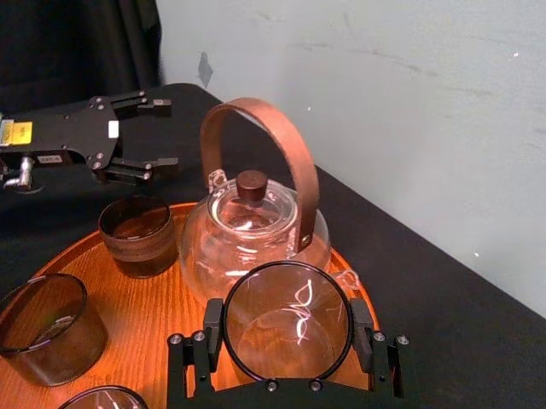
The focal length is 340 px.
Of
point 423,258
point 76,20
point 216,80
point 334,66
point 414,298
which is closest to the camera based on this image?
point 414,298

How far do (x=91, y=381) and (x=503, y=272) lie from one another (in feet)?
1.339

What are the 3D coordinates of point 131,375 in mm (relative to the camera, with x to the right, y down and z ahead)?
(-117, 136, 273)

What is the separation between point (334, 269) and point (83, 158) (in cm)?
27.4

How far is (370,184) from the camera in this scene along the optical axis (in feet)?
1.538

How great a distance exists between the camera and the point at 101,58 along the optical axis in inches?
35.61

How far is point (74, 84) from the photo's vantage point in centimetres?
92.3

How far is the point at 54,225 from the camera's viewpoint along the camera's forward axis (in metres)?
0.416

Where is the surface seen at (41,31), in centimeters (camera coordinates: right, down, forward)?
(-57.3, -43.7, 81.7)

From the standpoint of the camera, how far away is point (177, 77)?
0.925m

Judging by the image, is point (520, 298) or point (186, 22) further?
point (186, 22)

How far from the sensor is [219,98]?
0.758 metres

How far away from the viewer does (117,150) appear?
319 mm

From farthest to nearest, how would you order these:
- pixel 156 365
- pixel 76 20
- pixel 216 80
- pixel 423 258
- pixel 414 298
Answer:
1. pixel 76 20
2. pixel 216 80
3. pixel 423 258
4. pixel 414 298
5. pixel 156 365

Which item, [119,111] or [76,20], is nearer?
[119,111]

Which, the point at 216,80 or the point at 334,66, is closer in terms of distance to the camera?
the point at 334,66

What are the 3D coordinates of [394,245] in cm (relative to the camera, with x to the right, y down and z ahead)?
(14.4, 4.4, 40.4)

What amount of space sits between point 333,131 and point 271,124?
288 millimetres

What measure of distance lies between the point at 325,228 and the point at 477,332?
17.5 cm

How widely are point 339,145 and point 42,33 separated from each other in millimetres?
818

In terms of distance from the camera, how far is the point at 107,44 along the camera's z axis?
875 mm

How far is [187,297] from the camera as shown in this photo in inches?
13.17

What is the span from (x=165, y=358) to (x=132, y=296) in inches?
3.10
